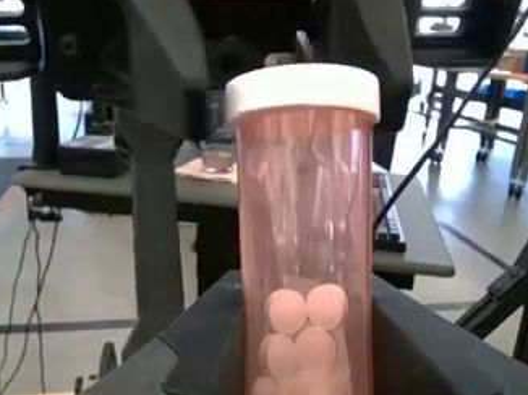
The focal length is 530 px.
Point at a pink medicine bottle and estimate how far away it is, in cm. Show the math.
Position in the image: (303, 107)
Edge pixels: (242, 270), (372, 263)
Apparent size = sqrt((372 - 242)^2 + (270 - 263)^2) = 130 px
Real size ≈ 2.2 cm
Distance = focal length * real size / apparent size = 530 * 2.2 / 130 = 9.0 cm
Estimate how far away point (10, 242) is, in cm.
305.5
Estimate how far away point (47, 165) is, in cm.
97.1
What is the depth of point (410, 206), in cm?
109.3
